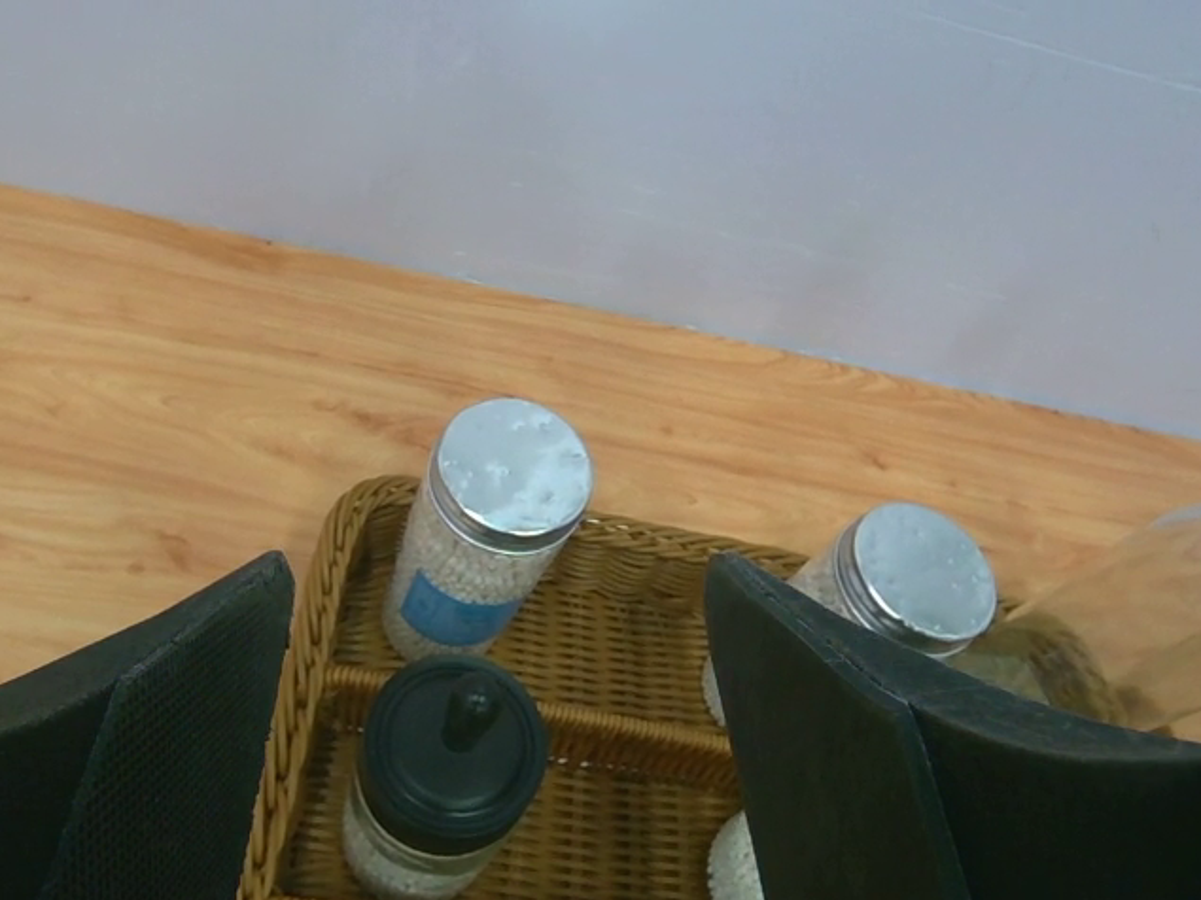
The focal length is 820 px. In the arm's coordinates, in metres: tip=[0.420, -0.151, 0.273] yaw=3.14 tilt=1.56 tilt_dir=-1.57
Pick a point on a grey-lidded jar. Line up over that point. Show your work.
Grey-lidded jar: at (509, 471)
Where the gripper would land: (411, 795)
Error right in the image ≈ 0.020 m
Error up in the image ≈ 0.097 m
Image right, in the arm's axes = (cos(yaw), sin(yaw)) = (cos(3.14), sin(3.14)) = (-1.000, 0.002)
Image up, in the arm's axes = (-sin(yaw), cos(yaw)) = (-0.002, -1.000)
Move = error right × image right + error up × image up = 0.020 × (-1.000, 0.002) + 0.097 × (-0.002, -1.000) = (-0.020, -0.097) m
Goal = tip + move = (0.420, -0.151) + (-0.020, -0.097) = (0.400, -0.248) m
Length of the move = √((-0.020)² + (-0.097)²) = 0.099 m
Lined up before moving (within 0.02 m)? 0.099 ≥ 0.02, so no
